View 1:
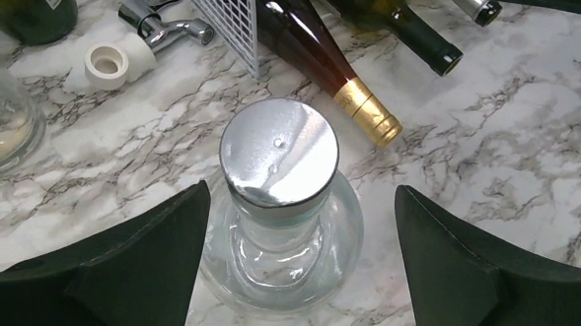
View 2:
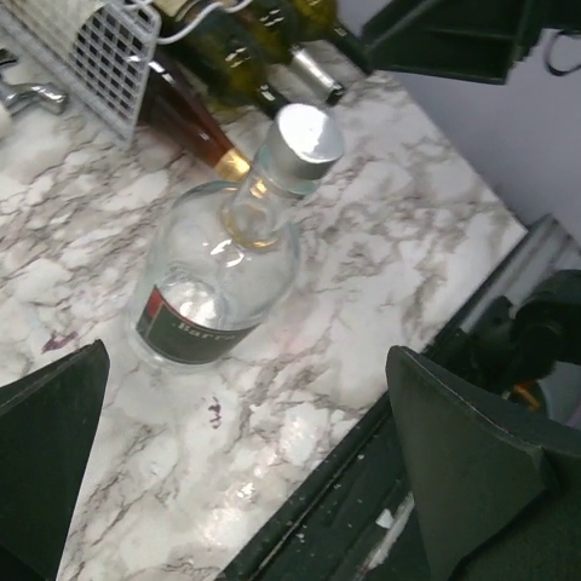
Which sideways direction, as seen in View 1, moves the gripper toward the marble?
Right.
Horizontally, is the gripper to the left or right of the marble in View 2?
Right.
